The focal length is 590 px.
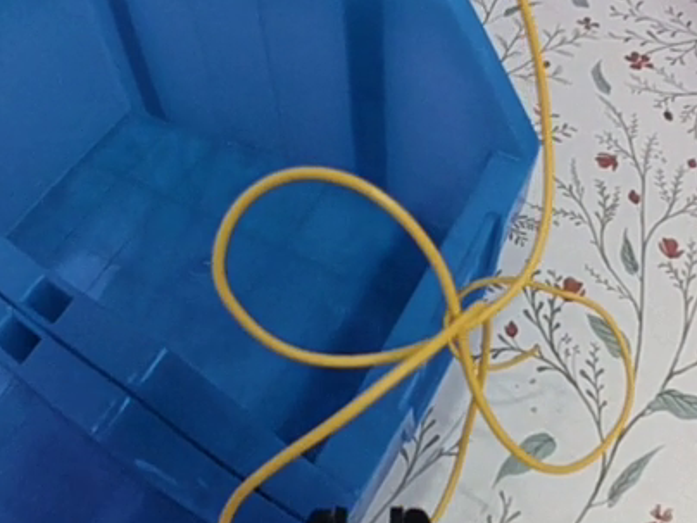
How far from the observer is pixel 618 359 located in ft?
0.695

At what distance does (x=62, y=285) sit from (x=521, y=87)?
0.267m

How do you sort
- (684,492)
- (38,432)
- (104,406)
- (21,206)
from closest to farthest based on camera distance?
(104,406), (684,492), (38,432), (21,206)

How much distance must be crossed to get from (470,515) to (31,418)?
0.173m

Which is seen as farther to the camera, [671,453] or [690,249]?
[690,249]

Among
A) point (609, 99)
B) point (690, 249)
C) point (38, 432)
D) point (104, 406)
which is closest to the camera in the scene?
point (104, 406)

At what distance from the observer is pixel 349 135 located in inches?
9.43

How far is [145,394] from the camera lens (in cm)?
10.2

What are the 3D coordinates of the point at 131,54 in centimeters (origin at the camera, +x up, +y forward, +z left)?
(10.4, 27.2, 11.0)

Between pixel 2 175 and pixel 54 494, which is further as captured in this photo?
pixel 2 175

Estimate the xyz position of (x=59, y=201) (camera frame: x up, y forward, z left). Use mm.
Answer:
(30, 280, 150)

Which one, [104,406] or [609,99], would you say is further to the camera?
[609,99]

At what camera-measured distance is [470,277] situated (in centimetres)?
18.4

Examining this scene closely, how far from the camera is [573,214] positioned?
0.254 metres

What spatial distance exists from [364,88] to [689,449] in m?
0.184

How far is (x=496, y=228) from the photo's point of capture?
0.191 m

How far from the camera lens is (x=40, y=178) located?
276 mm

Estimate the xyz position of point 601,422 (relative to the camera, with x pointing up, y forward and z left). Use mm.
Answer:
(-60, 199, -93)

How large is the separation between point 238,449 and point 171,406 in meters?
0.018

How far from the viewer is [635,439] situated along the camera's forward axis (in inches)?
7.62

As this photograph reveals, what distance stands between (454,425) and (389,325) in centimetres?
4.7

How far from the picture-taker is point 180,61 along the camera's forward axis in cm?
25.8
